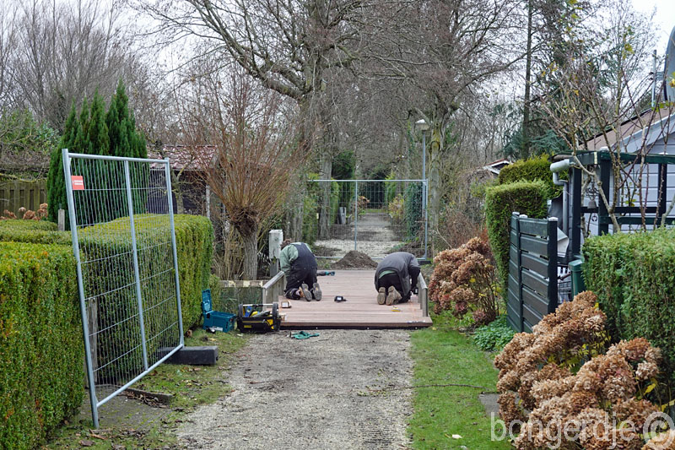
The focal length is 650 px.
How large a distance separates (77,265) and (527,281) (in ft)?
16.3

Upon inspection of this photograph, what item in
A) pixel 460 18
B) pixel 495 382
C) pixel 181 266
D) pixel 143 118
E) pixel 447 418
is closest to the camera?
pixel 447 418

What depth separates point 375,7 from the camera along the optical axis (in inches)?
619

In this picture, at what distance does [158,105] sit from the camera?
15.2m

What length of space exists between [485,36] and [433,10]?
2.50 meters

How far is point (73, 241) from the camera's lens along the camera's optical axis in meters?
5.21

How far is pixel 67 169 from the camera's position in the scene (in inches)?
209

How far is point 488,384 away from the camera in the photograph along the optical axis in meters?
6.80

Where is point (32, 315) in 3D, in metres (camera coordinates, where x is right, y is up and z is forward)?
(-2.12, -0.63, 4.51)

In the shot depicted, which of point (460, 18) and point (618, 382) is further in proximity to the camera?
point (460, 18)

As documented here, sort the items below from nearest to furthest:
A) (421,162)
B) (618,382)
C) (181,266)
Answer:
(618,382), (181,266), (421,162)

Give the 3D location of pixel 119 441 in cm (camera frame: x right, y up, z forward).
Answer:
(-171, -170, 510)

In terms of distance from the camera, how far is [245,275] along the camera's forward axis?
13273 mm

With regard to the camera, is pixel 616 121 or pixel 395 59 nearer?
pixel 616 121

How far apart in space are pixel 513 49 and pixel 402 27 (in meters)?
4.08

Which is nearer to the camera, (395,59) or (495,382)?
(495,382)

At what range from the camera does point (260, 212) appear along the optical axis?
41.5 ft

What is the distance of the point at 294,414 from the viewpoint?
19.5ft

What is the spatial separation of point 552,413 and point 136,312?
4196 millimetres

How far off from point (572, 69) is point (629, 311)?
5.04 m

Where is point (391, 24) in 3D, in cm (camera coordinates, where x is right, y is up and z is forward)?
(130, 489, 1580)

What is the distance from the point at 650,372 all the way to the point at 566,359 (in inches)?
47.5

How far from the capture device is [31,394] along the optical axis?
4.47 metres
